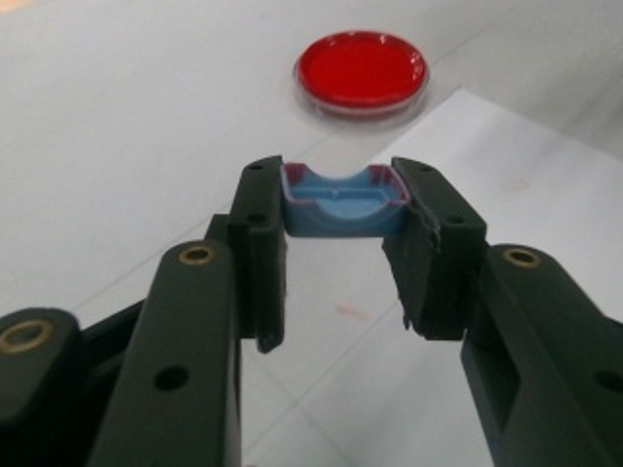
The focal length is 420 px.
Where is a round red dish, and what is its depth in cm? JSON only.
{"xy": [361, 69], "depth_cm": 25.2}
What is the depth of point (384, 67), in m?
0.253
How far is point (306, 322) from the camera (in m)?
0.171
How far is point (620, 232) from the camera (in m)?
0.190
